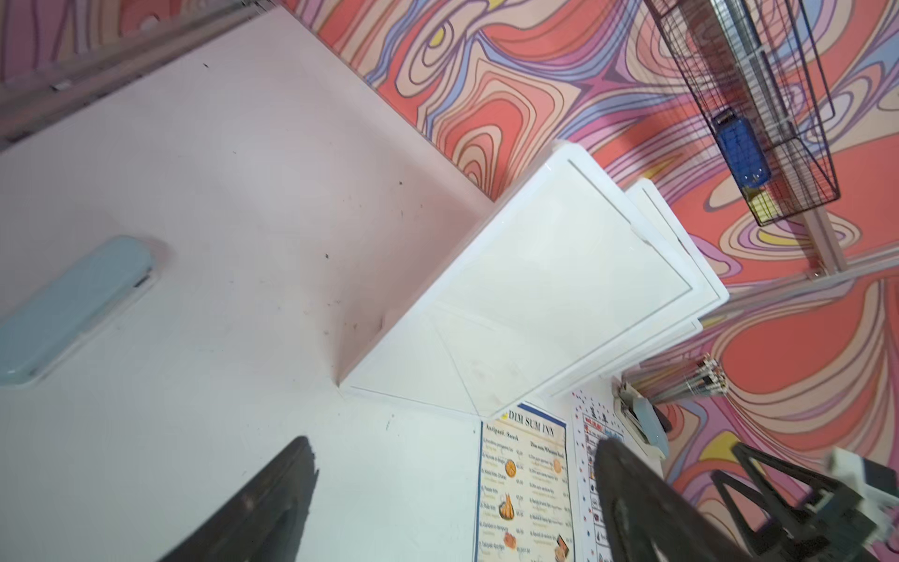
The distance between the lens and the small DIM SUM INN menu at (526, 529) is 420 mm.
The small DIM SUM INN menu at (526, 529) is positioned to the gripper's right.
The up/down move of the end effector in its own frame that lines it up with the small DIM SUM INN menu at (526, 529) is 385 mm down.
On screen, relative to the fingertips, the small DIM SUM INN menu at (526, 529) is lower.
